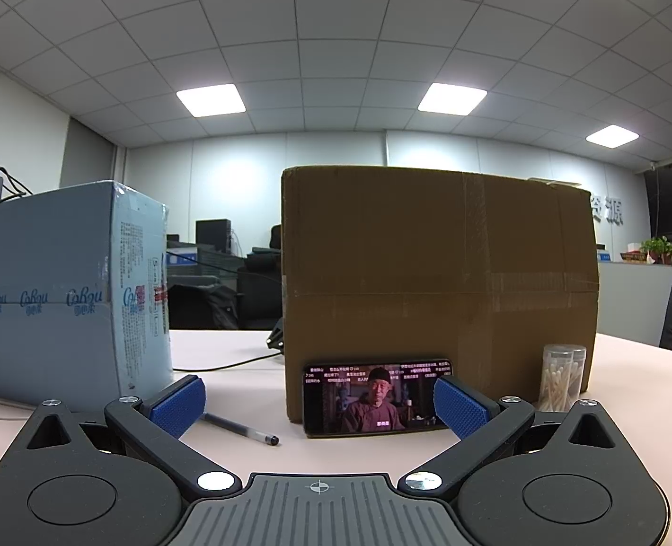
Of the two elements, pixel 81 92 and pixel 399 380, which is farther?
pixel 81 92

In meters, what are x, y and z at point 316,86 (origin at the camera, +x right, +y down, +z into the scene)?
(-0.170, -1.768, 3.021)

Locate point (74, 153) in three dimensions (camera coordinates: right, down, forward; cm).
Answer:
(-272.2, -131.8, 281.7)

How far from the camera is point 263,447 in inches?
12.00

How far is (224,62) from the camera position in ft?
8.017

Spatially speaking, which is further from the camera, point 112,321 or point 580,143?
point 580,143

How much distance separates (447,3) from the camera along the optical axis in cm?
175.8

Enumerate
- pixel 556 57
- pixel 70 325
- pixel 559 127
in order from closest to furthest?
pixel 70 325, pixel 556 57, pixel 559 127

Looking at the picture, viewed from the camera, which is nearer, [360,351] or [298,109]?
[360,351]

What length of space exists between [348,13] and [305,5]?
30.1cm

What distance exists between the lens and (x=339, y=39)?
2275 mm

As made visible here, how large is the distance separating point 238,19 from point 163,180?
8.606 ft

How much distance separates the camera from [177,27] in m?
1.867

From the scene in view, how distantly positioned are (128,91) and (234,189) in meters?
1.780

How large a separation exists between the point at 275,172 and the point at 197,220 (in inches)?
43.27

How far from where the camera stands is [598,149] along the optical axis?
12.523ft

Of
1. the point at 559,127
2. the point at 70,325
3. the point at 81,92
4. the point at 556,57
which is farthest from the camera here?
the point at 559,127

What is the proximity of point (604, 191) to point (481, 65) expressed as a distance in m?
3.428

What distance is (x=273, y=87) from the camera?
2.991m

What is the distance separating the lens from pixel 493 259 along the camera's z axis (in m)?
0.379

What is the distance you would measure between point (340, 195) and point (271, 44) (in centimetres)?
258.4

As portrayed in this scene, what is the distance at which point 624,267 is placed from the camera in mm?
2476

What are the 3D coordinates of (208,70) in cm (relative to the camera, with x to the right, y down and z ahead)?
(-106.5, -176.0, 254.5)
